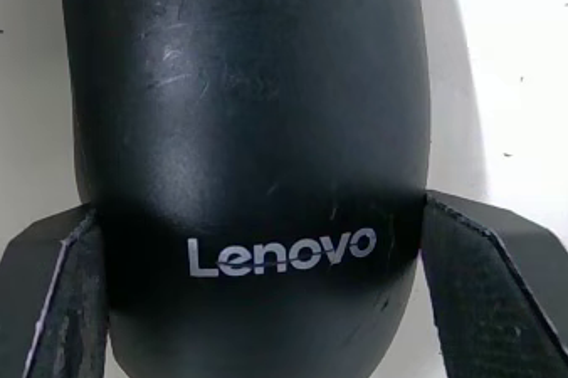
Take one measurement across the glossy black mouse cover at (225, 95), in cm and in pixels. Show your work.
True size ≈ 5.3 cm
Opposite edges: (75, 109), (426, 78)
Size in pixels = sqrt((426 - 75)^2 + (109 - 78)^2) = 352 px
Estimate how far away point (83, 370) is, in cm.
7.8
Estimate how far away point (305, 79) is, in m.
0.087
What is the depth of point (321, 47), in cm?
8.9
